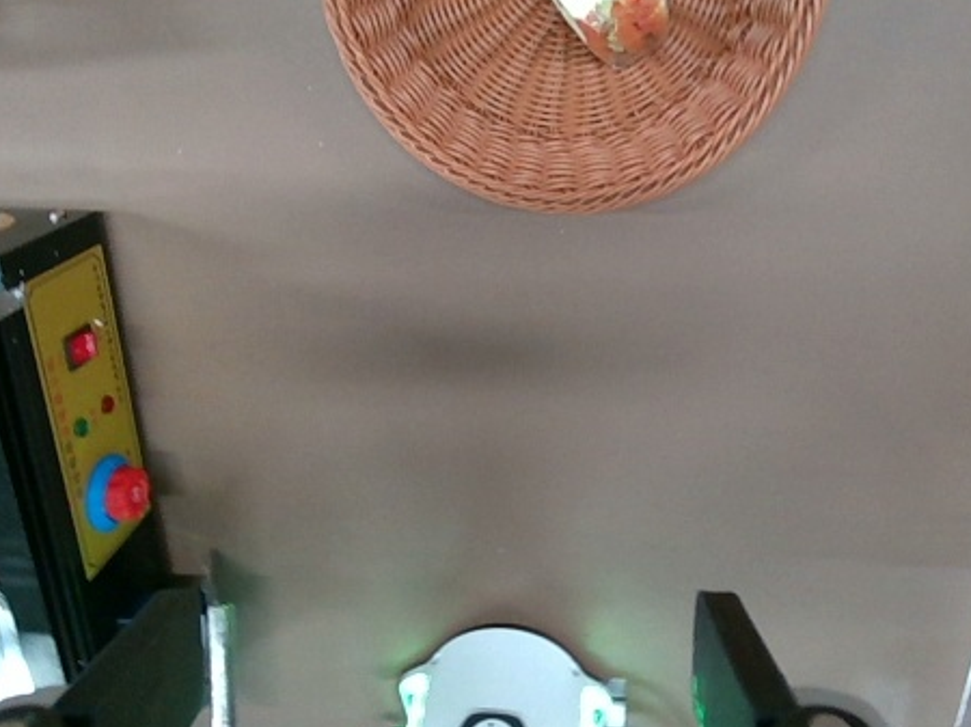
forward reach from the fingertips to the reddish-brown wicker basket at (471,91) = 16.4 in
